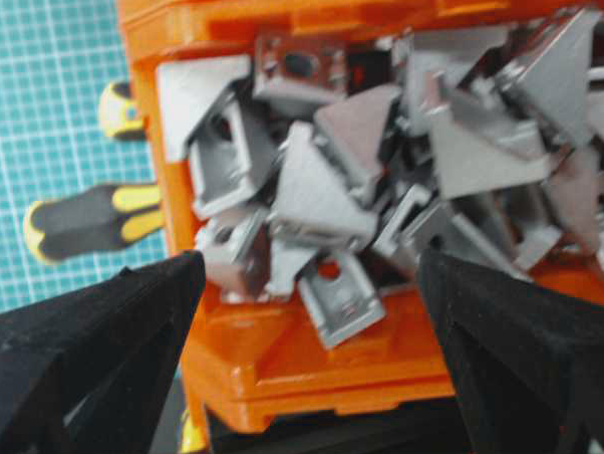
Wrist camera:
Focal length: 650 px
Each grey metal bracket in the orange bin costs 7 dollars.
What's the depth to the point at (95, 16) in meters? Somewhere near 0.421m.
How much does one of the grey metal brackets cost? 7 dollars
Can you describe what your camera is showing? I'm looking down into an orange bin filled with grey metal brackets, with black and yellow tool handles lying beside it on a teal grid surface.
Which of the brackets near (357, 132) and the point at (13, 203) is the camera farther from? It would be the point at (13, 203).
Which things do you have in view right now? An orange bin, grey metal brackets, black and yellow tool handles, a teal grid surface and dark gripper fingers.
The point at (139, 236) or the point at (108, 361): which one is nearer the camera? the point at (108, 361)
